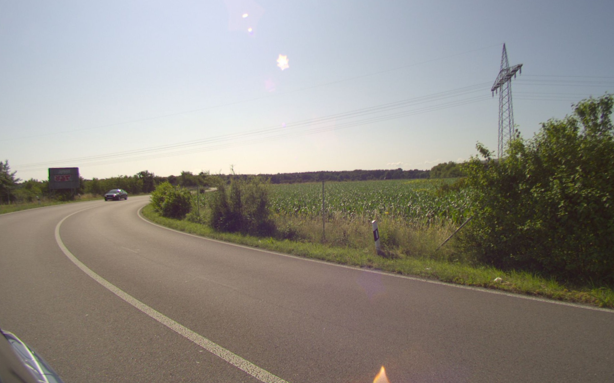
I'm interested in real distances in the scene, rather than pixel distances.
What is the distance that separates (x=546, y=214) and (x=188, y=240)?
1045 centimetres

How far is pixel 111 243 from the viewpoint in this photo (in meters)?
11.0

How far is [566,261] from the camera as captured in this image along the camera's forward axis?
621cm

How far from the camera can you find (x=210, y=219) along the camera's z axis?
15590 millimetres

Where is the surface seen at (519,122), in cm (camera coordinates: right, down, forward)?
(419, -132, 679)

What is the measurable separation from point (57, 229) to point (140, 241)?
6.46 metres

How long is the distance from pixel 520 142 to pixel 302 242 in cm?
648

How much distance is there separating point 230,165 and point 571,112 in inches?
455

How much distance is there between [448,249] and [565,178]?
8.76 ft

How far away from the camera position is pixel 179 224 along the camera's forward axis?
674 inches

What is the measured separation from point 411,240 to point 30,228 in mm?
16997

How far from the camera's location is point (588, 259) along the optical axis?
20.3 ft

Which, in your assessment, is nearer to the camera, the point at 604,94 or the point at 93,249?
the point at 604,94

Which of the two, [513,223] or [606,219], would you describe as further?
[513,223]

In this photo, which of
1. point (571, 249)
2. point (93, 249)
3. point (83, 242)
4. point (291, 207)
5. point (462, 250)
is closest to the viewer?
point (571, 249)

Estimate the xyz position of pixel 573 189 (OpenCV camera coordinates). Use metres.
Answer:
(4.60, -0.03, 5.94)

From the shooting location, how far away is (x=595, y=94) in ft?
18.9

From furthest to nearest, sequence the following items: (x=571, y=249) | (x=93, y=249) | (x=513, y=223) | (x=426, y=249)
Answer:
(x=93, y=249) → (x=426, y=249) → (x=513, y=223) → (x=571, y=249)

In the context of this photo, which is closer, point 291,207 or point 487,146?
point 487,146

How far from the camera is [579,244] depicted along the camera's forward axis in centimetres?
602

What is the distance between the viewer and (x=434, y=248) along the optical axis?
311 inches

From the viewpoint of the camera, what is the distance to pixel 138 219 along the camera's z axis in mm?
21764

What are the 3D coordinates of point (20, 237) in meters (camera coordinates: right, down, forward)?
(-10.49, 1.63, 12.48)
